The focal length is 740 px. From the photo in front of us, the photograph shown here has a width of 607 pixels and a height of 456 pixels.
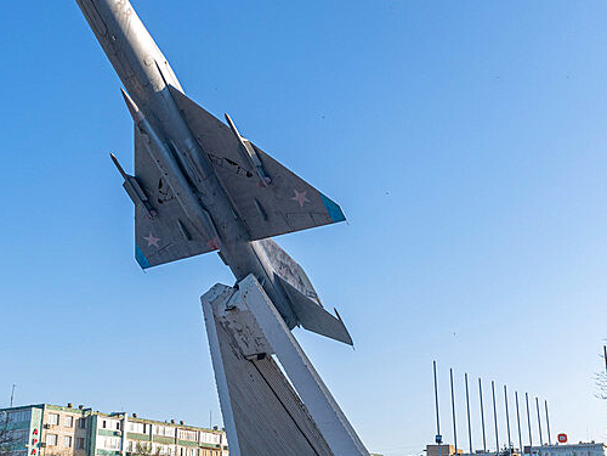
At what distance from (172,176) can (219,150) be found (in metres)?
1.49

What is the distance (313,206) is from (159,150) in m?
4.51

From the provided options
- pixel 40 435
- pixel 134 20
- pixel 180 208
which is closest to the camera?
pixel 134 20

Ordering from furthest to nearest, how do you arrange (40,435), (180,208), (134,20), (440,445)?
1. (40,435)
2. (440,445)
3. (180,208)
4. (134,20)

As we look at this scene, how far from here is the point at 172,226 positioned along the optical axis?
22.9 metres

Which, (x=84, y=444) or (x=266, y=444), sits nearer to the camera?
(x=266, y=444)

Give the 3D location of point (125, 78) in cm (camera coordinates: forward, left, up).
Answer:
(1962, 482, 403)

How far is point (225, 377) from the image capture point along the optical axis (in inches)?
785

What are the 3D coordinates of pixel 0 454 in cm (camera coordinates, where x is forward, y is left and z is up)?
(2560, 1101, -820)

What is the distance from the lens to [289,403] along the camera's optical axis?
2024cm

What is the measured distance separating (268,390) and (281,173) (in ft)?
19.7

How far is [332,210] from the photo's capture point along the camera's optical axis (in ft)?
65.3

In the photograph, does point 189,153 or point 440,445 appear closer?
point 189,153

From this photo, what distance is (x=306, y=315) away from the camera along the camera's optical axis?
22.5 m

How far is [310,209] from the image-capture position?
20.1 m

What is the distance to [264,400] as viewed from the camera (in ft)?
66.3

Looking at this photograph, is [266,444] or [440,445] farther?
[440,445]

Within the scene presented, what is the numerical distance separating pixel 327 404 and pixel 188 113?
8.62 m

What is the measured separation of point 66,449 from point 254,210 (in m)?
62.8

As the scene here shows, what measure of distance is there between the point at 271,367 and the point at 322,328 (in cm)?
270

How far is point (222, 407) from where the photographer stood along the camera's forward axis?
785 inches

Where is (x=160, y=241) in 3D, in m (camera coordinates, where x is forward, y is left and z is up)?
(23.20, 4.59, -0.43)

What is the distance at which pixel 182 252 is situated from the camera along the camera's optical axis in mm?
23063
